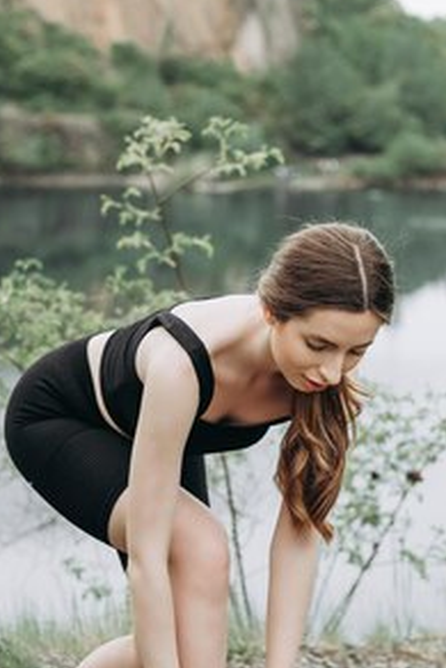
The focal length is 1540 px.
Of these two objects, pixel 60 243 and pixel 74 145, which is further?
pixel 74 145

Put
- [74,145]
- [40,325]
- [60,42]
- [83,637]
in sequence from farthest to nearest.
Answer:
[60,42] → [74,145] → [40,325] → [83,637]

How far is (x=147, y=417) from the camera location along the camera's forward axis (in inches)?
116

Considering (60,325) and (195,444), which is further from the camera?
(60,325)

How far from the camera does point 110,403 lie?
3249 millimetres

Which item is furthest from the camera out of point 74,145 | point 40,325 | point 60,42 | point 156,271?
point 60,42

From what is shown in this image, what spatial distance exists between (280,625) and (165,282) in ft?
79.9

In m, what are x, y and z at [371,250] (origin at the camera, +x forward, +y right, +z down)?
(2.89, 0.28, -0.16)

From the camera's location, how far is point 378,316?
288 centimetres

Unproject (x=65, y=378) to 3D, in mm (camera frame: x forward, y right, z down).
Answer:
(3361, -344, 98)

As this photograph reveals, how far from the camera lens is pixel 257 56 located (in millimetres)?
80085

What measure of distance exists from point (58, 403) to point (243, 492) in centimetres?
575

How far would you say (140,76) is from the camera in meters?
71.6

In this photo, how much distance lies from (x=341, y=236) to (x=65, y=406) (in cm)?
82

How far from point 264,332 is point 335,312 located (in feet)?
0.76

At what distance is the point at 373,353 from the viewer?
22.4 metres

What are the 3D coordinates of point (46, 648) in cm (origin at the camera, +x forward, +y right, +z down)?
(576, -66, 119)

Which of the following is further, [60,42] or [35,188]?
[60,42]

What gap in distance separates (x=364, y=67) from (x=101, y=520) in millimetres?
78286

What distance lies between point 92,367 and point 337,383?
604 millimetres

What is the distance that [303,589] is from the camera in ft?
10.7

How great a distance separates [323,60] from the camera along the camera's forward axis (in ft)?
246

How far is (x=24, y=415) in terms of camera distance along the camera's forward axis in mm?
3398
